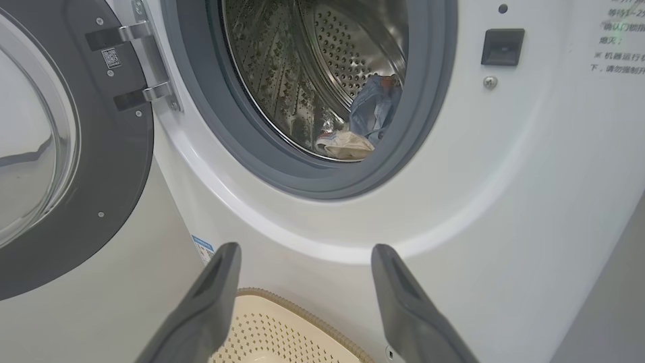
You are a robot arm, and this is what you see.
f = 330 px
between the point at (424, 110) and the basket at (297, 345) which is further from camera
(A) the point at (424, 110)
(B) the basket at (297, 345)
=> B
From where the camera sits, does the point at (262, 310) lie nearer than the point at (91, 57)?
(A) Yes
(B) No
=> B
Tell me the distance from the camera to the point at (364, 96).
(A) 49.1 inches
(B) 11.9 inches
(C) 30.6 inches
(D) 19.1 inches
=> D
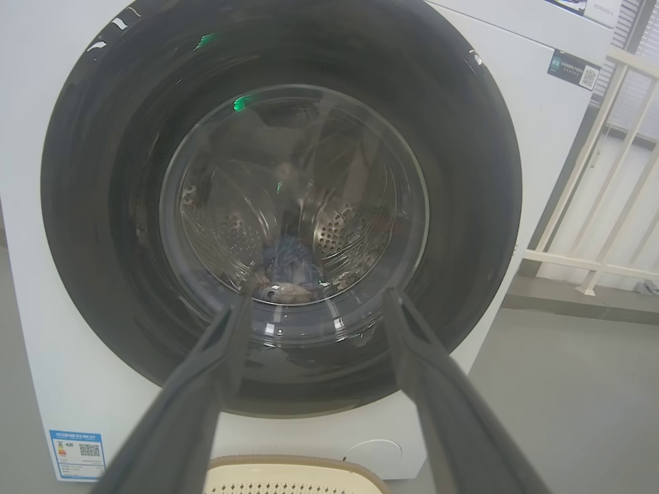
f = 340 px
between the point at (543, 350) and the point at (523, 129) which is further from camera
(A) the point at (543, 350)
(B) the point at (523, 129)
=> A
From where the camera sits, does the point at (301, 444) lie nearer than the point at (372, 127)?
(A) Yes
(B) No
=> B
Tell me the distance from the camera to the point at (636, 75).
(A) 28.3 inches
(B) 47.6 inches
=> B
